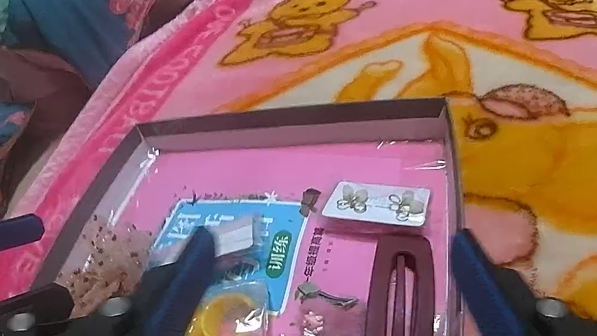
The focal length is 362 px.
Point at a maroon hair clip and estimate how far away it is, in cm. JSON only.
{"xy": [398, 330], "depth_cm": 15.1}
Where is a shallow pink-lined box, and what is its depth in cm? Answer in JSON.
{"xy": [290, 118], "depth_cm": 29.1}
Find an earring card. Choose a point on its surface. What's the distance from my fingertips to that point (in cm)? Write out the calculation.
Where the fingertips would meet: pixel (335, 239), depth ≈ 12.9 cm
Earring card: pixel (376, 203), depth ≈ 22.5 cm
Ahead = object depth - fingertip depth = 22.5 - 12.9 = 9.6 cm
Right of the fingertips ≈ 2.7 cm
Down from the fingertips ≈ 0.4 cm
Distance = √(ahead² + right² + down²) = √(9.6² + 2.7² + 0.4²) = 10.0 cm
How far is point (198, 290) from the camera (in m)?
0.098
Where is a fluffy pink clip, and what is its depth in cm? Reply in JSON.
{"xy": [322, 328], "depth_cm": 15.6}
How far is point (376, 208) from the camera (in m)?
0.221
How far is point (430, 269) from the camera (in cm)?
17.7
